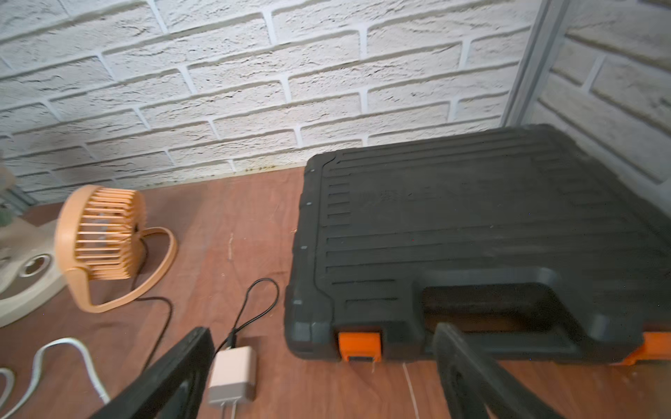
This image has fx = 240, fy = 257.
Which object has the smaller distance to the gripper's fingertips, the small orange fan or the white adapter? -> the white adapter
Take the black tool case seen at <471, 225> as the reference point: in the frame, is the white adapter up or down from it? -> down
In this image, would the small orange fan be right or left of the black tool case seen at <471, 225>? -> left
Does forward motion of 8 inches put the gripper's fingertips on the far side of the point level with the black tool case seen at <471, 225>? Write 1 for yes and 0 for no. -> 1
